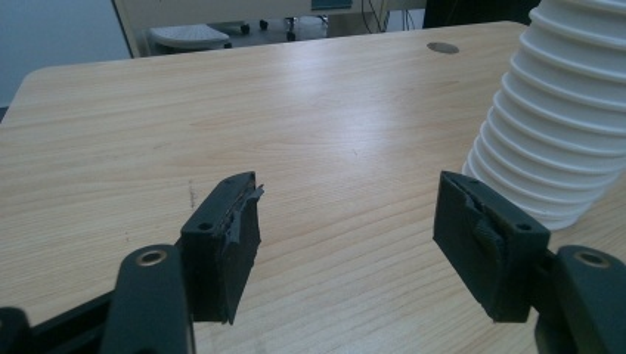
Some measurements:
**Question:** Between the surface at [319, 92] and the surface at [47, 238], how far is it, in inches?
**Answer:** Roughly 11.0 inches.

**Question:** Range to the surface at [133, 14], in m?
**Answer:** I'd estimate 1.266 metres.

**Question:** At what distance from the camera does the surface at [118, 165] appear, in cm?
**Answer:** Roughly 26.0 centimetres.

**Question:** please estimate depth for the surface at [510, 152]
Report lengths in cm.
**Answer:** Roughly 21.1 centimetres.

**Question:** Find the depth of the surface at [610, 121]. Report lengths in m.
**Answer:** Roughly 0.171 metres from the viewpoint.

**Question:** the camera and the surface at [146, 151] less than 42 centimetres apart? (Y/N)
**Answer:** Y

